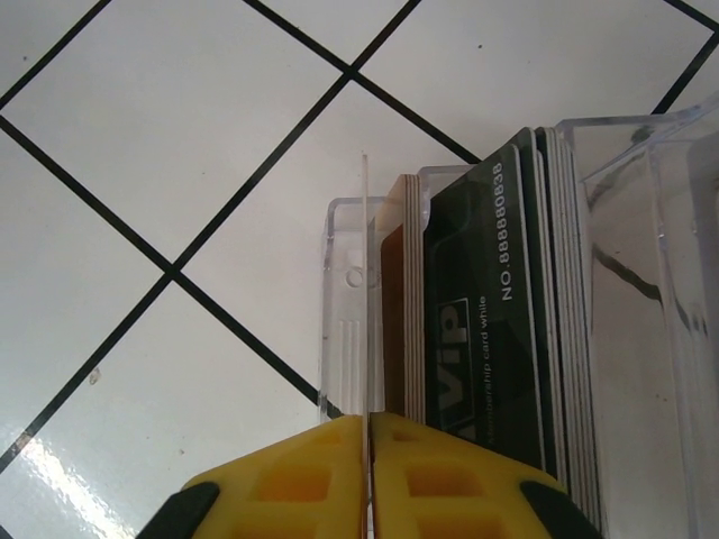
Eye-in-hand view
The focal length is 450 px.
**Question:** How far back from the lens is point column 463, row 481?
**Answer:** 0.070 meters

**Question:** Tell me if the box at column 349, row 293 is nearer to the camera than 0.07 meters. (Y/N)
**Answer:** N

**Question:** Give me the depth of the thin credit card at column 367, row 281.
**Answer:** 0.150 meters

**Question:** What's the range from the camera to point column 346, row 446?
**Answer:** 0.075 meters

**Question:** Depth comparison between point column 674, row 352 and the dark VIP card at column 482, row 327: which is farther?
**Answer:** Point column 674, row 352

